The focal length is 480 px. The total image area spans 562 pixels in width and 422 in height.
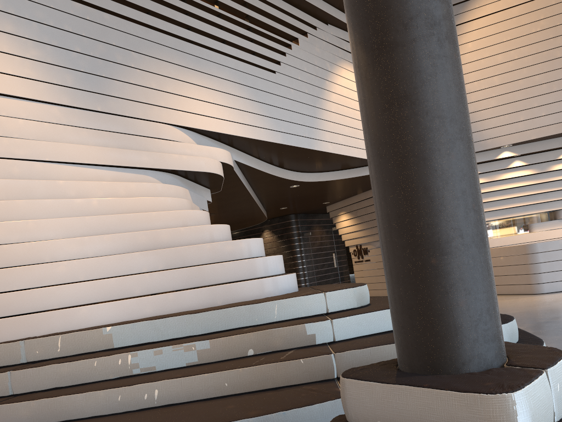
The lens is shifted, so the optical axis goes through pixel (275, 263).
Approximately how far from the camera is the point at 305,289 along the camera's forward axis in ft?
14.5

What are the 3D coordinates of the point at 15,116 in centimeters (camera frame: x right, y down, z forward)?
(-217, -123, 404)

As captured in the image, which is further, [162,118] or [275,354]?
[162,118]

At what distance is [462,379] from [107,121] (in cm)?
428

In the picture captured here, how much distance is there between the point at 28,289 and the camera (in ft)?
12.9

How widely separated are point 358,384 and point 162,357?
193 centimetres

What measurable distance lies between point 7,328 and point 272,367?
1953 mm

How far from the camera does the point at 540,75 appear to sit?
8.34m

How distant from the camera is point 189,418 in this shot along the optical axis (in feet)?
9.04

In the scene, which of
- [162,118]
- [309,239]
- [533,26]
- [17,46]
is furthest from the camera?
[309,239]

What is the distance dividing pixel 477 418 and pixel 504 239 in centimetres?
922

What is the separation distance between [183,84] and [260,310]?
3.22m

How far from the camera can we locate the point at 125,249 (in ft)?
13.1

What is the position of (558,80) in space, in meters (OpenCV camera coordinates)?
(4.81, -3.11, 8.23)

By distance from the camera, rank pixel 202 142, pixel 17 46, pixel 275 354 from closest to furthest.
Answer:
pixel 275 354 → pixel 17 46 → pixel 202 142

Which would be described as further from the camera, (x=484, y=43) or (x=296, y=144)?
(x=484, y=43)

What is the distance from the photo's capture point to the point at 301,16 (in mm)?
7781

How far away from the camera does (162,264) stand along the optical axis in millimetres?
3960

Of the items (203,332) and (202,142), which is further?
(202,142)

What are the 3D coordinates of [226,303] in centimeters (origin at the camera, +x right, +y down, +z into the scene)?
(-39, 32, 390)

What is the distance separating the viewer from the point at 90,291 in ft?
12.2

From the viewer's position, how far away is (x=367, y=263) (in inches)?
517

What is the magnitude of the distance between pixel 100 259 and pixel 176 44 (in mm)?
3038
